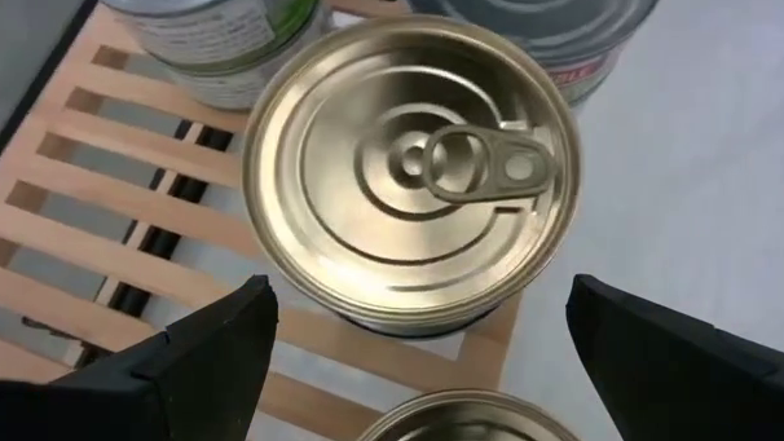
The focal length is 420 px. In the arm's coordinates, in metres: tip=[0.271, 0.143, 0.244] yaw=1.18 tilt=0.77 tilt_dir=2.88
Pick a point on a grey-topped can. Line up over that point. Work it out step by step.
Grey-topped can: pixel (573, 25)
Spot straight below the gripper: (421, 297)
Error right in the image ~ 0.051 m
Error up in the image ~ 0.085 m
Image right, in the arm's axes = (cos(yaw), sin(yaw)) = (cos(1.18), sin(1.18)) = (0.381, 0.925)
Image up, in the arm's axes = (-sin(yaw), cos(yaw)) = (-0.925, 0.381)
Move = error right * image right + error up * image up = 0.051 * (0.381, 0.925) + 0.085 * (-0.925, 0.381) = (-0.059, 0.080) m
New position = tip + move = (0.271, 0.143) + (-0.059, 0.080) = (0.212, 0.223) m
Length of the move = sqrt((-0.059)**2 + 0.080**2) = 0.099 m
Lined up before moving (within 0.02 m)? 0.099 >= 0.02, so no
